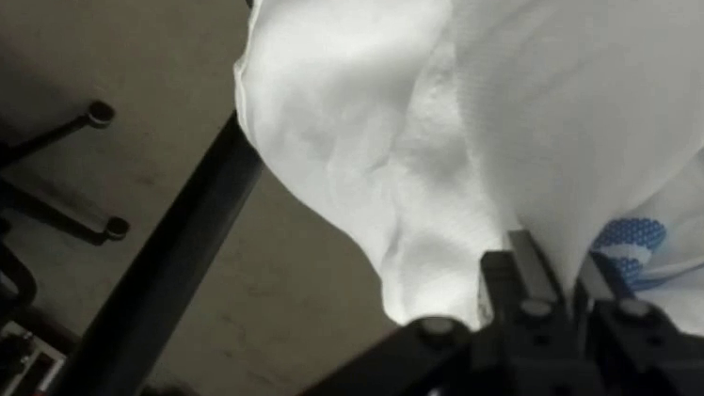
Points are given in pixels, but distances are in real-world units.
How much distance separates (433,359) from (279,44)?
0.14 metres

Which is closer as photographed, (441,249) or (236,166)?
(441,249)

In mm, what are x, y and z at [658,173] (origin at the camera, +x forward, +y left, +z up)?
(168, -77, 6)

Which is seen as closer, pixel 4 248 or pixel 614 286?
pixel 614 286

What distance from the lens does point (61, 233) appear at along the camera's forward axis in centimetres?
226.3

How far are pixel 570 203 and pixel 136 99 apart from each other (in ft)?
6.01

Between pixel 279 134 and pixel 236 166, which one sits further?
pixel 236 166

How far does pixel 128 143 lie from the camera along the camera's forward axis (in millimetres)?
1982

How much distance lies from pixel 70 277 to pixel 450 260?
242.6cm

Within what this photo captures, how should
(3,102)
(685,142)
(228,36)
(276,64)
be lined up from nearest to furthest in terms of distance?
(685,142), (276,64), (228,36), (3,102)

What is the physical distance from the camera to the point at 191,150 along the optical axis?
1.95 metres

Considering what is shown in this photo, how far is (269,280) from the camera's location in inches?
94.83

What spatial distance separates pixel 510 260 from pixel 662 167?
0.161 feet

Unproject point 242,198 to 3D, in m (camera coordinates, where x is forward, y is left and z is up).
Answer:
(0.341, 0.053, 0.000)

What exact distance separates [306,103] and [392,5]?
44 millimetres

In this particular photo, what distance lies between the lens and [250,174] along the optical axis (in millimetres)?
346

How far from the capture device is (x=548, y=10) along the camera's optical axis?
7.08 inches

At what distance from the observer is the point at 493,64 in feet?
0.60

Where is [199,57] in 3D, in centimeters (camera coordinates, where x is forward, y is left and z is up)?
(174.3, 37.2, 34.5)

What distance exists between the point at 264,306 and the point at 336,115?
2344mm

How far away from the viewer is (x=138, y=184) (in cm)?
207.8

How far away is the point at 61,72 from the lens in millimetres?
1867

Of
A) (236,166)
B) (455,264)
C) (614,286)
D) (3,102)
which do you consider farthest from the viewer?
(3,102)
